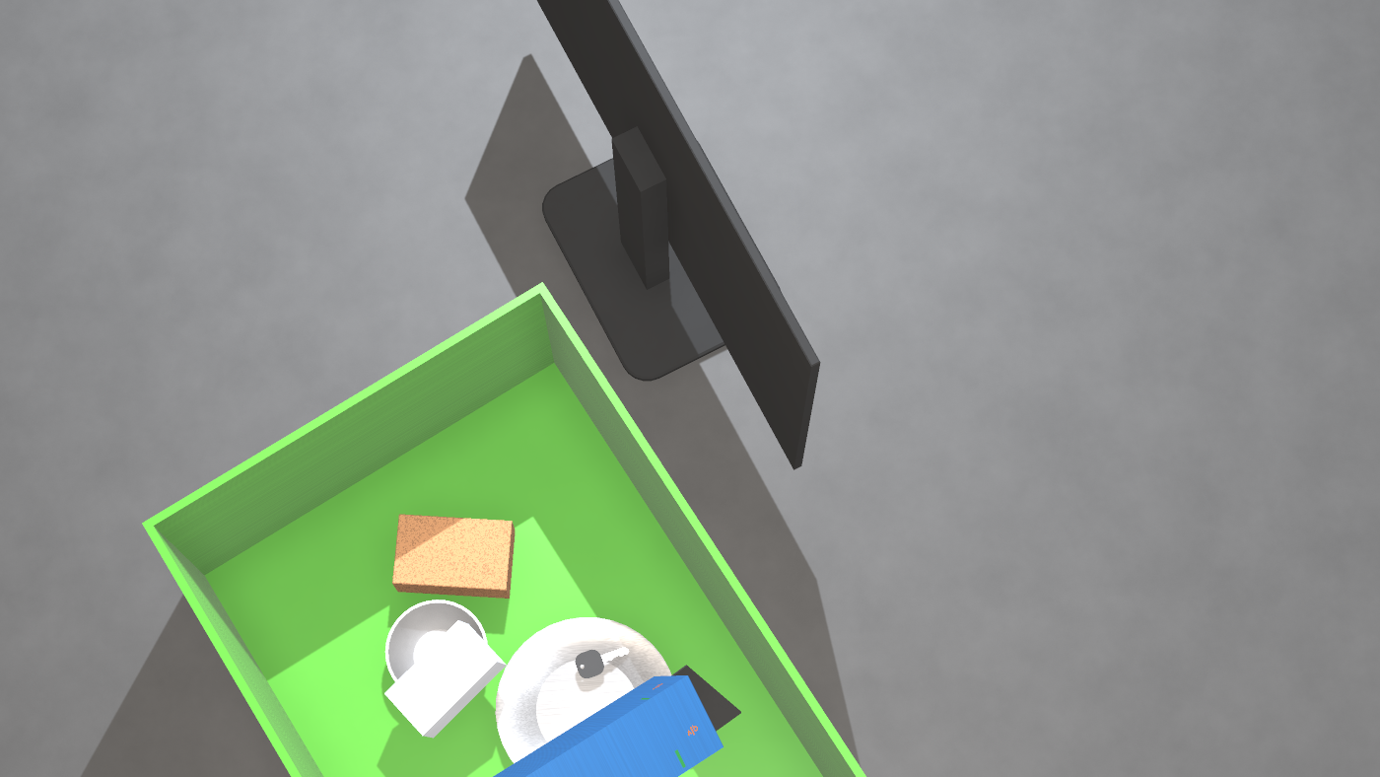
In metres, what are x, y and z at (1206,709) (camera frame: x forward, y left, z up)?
(2.181, -0.477, -0.296)

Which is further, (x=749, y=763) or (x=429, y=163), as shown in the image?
(x=429, y=163)

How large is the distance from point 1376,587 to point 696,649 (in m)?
0.640

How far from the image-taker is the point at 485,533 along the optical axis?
2.180 metres

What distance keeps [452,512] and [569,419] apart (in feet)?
0.464

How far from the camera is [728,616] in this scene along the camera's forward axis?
2.132m

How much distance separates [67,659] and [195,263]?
0.400 metres

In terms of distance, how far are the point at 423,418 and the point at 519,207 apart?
25.7 cm

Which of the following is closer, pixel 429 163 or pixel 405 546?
pixel 405 546

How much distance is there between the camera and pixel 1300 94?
2346 millimetres

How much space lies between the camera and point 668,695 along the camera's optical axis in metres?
2.041

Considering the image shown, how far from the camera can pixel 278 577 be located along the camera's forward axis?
2.213 m

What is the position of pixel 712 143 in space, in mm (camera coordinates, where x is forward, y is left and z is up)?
(2333, -22, 242)

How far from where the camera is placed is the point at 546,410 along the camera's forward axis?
2.256 meters

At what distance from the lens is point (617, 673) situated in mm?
2184

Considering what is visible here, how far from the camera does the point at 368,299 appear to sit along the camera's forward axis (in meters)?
2.290
